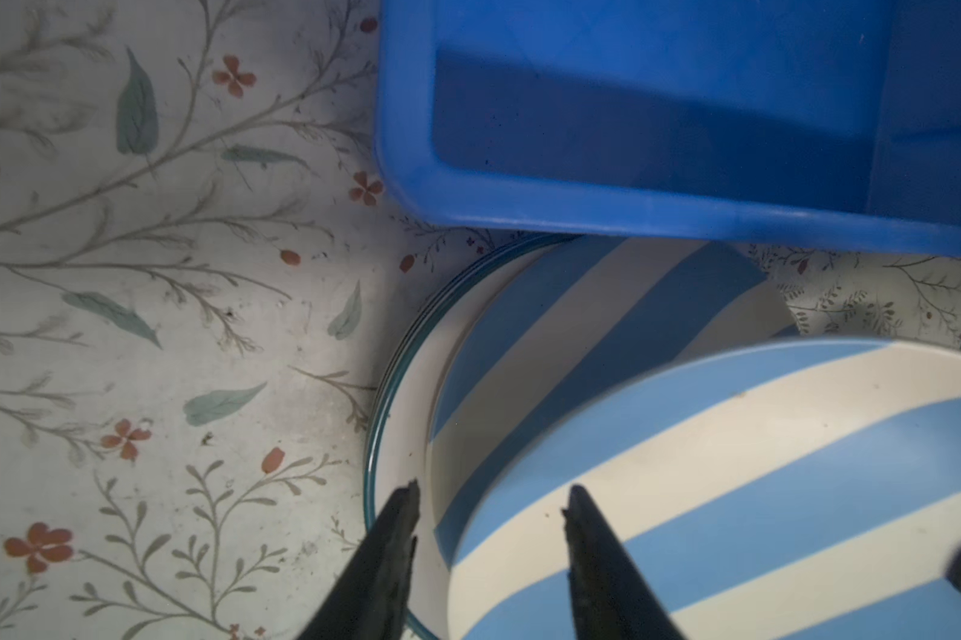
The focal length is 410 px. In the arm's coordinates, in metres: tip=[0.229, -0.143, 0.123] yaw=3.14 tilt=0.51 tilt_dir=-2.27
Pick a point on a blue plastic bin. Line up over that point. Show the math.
Blue plastic bin: at (797, 79)
Going straight down, the gripper lands at: (417, 395)
Error right in the picture ≈ 0.243 m
Error up in the picture ≈ 0.150 m
Picture right, in the arm's axes = (cos(yaw), sin(yaw)) = (cos(3.14), sin(3.14)) = (-1.000, 0.002)
Picture up, in the arm's axes = (-sin(yaw), cos(yaw)) = (-0.002, -1.000)
Move = error right * picture right + error up * picture up = 0.243 * (-1.000, 0.002) + 0.150 * (-0.002, -1.000) = (-0.243, -0.150) m
Goal = tip + move = (0.229, -0.143) + (-0.243, -0.150) = (-0.014, -0.293) m
Distance to move = sqrt((-0.243)^2 + (-0.150)^2) = 0.286 m
Lined up before moving (within 0.02 m)? 0.286 >= 0.02, so no
